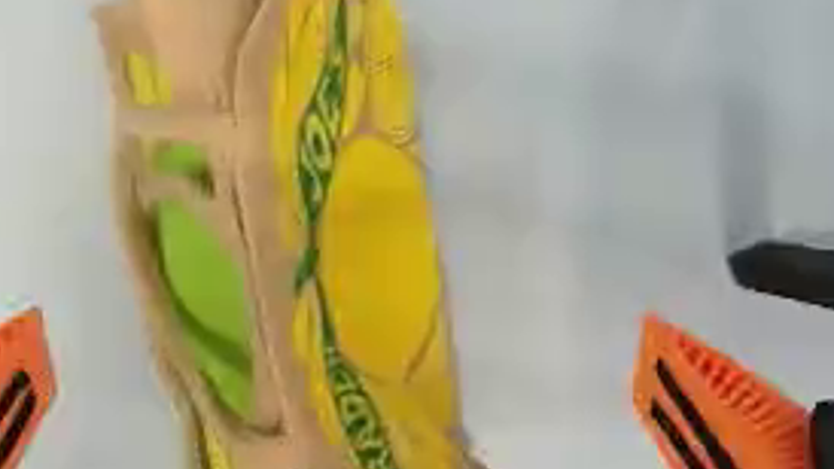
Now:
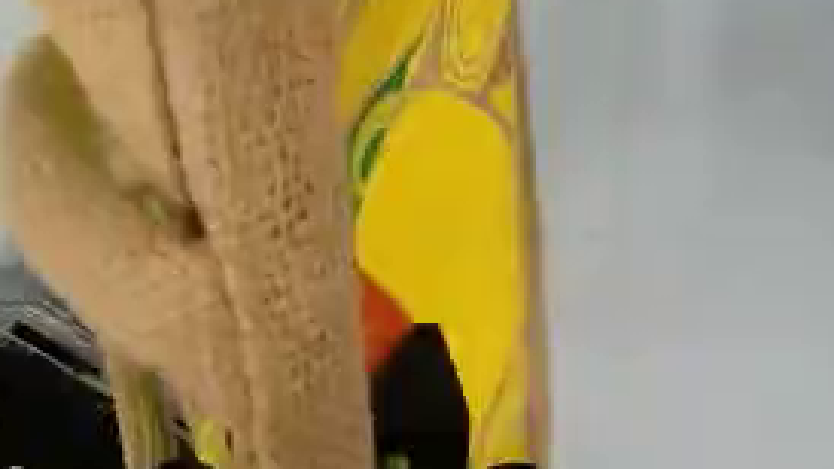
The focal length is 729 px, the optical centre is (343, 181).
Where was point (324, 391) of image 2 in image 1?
moved
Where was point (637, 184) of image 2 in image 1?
[505, 433]
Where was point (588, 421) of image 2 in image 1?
out of view
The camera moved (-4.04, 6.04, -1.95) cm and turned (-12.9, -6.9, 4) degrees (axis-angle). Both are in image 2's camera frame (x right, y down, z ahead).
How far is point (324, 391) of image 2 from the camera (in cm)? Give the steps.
Same point in image 1: it moved, so can't triangulate
Depth by eye ≈ 9.2 cm
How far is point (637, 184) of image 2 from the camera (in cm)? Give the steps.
Same point in image 1: (505, 433)
Lens distortion: small
Without the rotation = (505, 433) rotated by (12.9, 6.9, -4) degrees = (601, 251)
Shift in y = 251 - 184 = 67 px
Pixels from centre = 251 - 181 = 70 px
Depth = (focal length * move down - pixels from centre * move ahead) / shift = (729 * 6.04 - 70 * (-1.95)) / 67 = (4403.16 - (-136.5)) / 67 = 4539.66 / 67 = 67.8 cm
